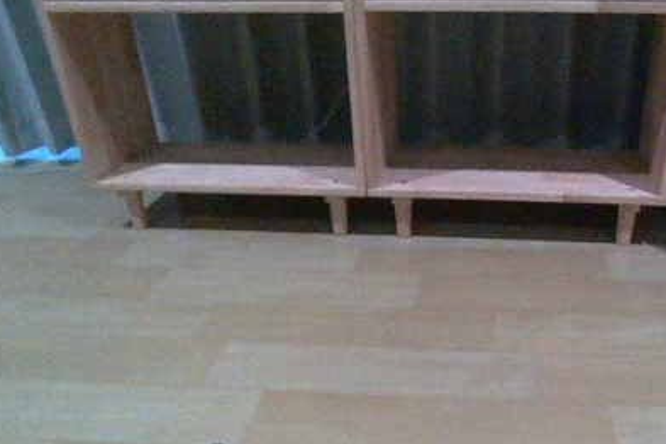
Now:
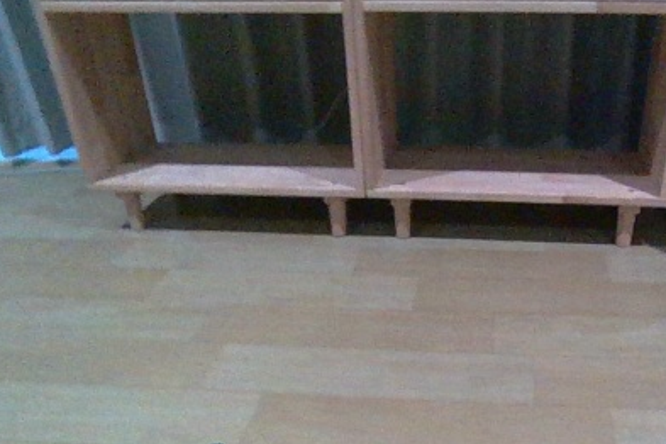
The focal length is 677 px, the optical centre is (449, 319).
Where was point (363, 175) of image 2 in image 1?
[364, 174]
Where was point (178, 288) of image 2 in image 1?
[180, 287]
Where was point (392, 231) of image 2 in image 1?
[393, 230]
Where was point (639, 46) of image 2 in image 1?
[639, 46]
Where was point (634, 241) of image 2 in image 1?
[634, 240]
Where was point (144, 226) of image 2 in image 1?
[146, 225]
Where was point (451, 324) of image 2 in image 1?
[452, 322]
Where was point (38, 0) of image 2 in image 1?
[41, 1]
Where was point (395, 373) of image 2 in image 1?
[396, 371]
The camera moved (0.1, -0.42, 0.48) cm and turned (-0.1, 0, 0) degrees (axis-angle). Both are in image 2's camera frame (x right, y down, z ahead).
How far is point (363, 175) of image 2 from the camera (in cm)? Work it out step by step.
Match in image 1: (364, 174)
Lens distortion: small
Corrected for the turn = (364, 174) rotated by (0.1, 0, 0) degrees = (364, 173)
Shift in y = 173 - 175 = -2 px, too small to triangulate
Depth ~ 136.7 cm
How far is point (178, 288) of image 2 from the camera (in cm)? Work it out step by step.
Match in image 1: (180, 287)
Lens distortion: small
Corrected for the turn = (180, 287) rotated by (0.1, 0, 0) degrees = (180, 286)
Shift in x = 180 - 178 = 2 px, too small to triangulate
Depth ~ 120.1 cm
